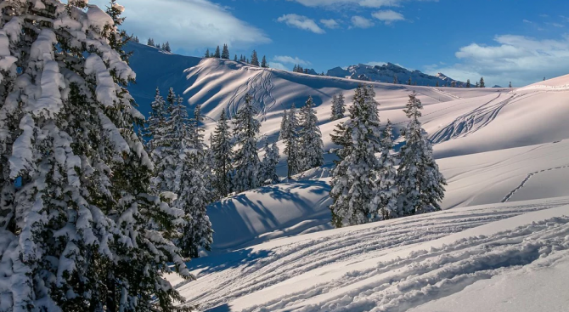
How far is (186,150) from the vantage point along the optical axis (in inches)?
957

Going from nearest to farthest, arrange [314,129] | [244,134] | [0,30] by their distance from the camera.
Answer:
[0,30] < [244,134] < [314,129]

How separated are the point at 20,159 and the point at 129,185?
2.18m

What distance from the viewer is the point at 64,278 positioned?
5.62 m

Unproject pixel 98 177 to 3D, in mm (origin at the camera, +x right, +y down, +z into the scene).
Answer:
(-3529, 402, 6508)

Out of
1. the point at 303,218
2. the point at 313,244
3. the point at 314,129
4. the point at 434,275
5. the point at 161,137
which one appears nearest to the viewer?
the point at 434,275

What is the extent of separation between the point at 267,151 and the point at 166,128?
3107cm

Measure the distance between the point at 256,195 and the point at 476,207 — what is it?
2702 cm

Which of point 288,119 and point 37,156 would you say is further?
point 288,119

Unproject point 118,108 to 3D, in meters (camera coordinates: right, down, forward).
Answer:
(-2.85, -0.82, 5.89)

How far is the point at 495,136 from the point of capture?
52.2 metres

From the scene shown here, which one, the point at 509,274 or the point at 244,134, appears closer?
the point at 509,274

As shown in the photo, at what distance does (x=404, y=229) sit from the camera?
13.4 meters

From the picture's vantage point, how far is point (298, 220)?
1406 inches

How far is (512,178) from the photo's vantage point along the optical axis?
93.0 ft

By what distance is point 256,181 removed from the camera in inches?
2013

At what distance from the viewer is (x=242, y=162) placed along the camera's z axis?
158ft

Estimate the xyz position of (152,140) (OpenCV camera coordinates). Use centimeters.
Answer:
(-1021, -118, 2659)

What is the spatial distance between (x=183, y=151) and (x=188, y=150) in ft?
1.05

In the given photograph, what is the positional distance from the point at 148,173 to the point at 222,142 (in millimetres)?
41790

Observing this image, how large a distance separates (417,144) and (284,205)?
55.4 ft

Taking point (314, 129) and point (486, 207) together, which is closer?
point (486, 207)

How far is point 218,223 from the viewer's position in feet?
118
